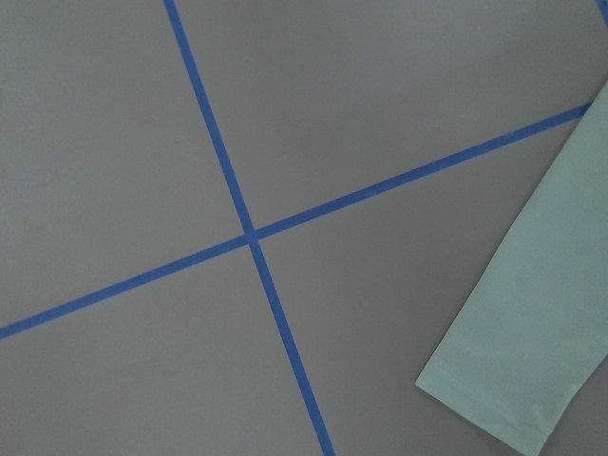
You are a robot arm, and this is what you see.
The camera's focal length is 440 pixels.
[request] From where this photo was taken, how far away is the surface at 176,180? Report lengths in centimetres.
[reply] Approximately 43.2cm
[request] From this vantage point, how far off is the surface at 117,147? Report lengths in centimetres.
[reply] Approximately 43.8cm
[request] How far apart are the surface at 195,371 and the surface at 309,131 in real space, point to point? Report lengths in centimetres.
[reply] Approximately 25.3cm
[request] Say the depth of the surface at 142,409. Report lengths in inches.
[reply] Approximately 16.2in
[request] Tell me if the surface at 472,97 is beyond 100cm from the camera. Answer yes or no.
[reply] No
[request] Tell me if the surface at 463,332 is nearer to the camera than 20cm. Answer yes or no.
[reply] No
